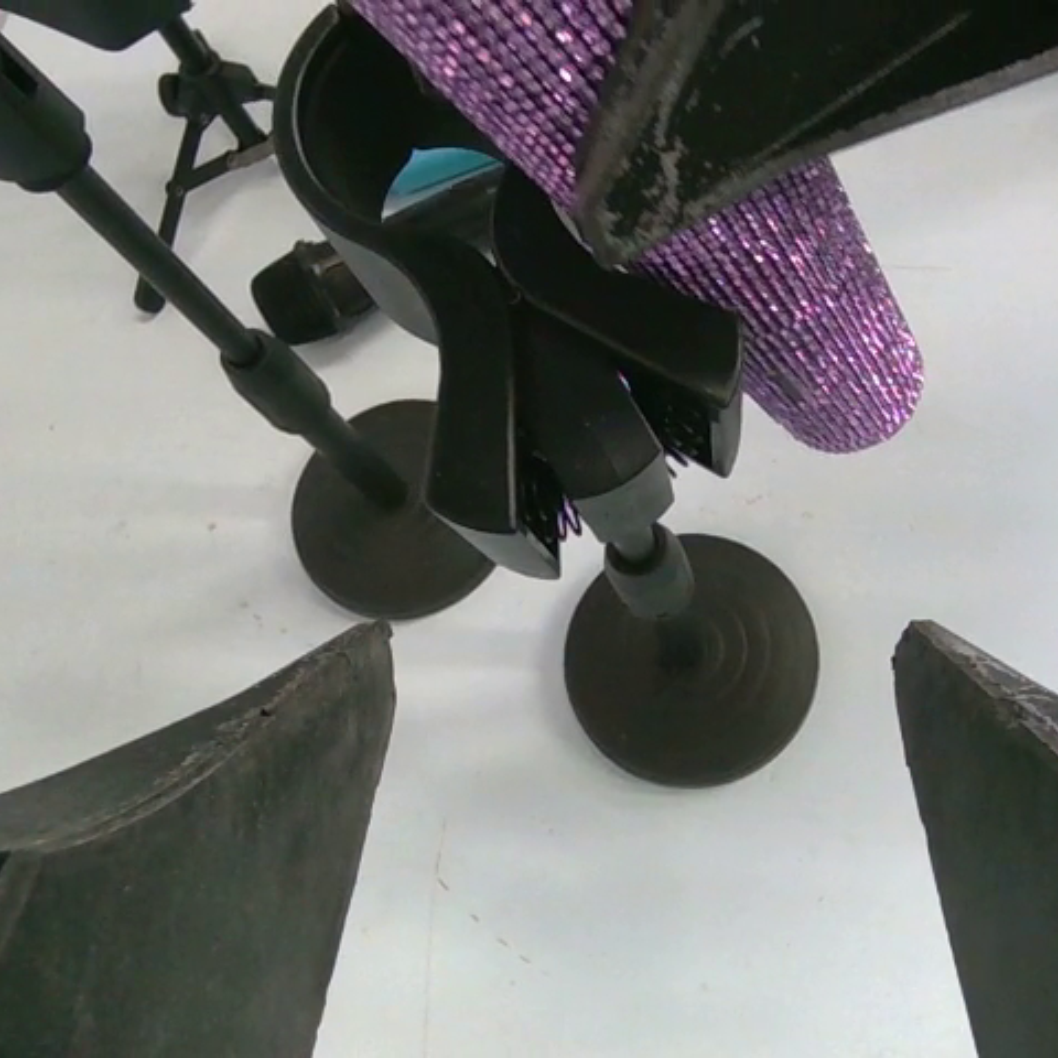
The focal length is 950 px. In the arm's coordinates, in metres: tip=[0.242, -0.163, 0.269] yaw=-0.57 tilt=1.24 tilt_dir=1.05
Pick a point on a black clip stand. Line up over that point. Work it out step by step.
Black clip stand: pixel (395, 567)
Spot straight below the gripper: (749, 802)
Gap right in the picture ≈ -0.158 m
Gap up in the picture ≈ 0.107 m
Picture right, in the arm's axes = (cos(yaw), sin(yaw)) = (cos(-0.57), sin(-0.57)) = (0.842, -0.540)
Picture up, in the arm's axes = (-sin(yaw), cos(yaw)) = (0.540, 0.842)
Move = gap right × picture right + gap up × picture up = -0.158 × (0.842, -0.540) + 0.107 × (0.540, 0.842) = (-0.075, 0.175) m
New position = tip + move = (0.242, -0.163) + (-0.075, 0.175) = (0.167, 0.012) m
Distance to move = √((-0.075)² + 0.175²) = 0.190 m
Lined up to begin with (within 0.02 m)? 0.190 ≥ 0.02, so no
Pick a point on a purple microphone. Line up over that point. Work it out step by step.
Purple microphone: pixel (779, 263)
Spot straight below the gripper: (749, 802)
Gap right in the picture ≈ 0.025 m
Gap up in the picture ≈ 0.063 m
Picture right, in the arm's axes = (cos(yaw), sin(yaw)) = (cos(-0.57), sin(-0.57)) = (0.842, -0.540)
Picture up, in the arm's axes = (-sin(yaw), cos(yaw)) = (0.540, 0.842)
Move = gap right × picture right + gap up × picture up = 0.025 × (0.842, -0.540) + 0.063 × (0.540, 0.842) = (0.055, 0.040) m
New position = tip + move = (0.242, -0.163) + (0.055, 0.040) = (0.297, -0.123) m
Distance to move = √(0.055² + 0.040²) = 0.068 m
Lined up to begin with (within 0.02 m)? 0.068 ≥ 0.02, so no
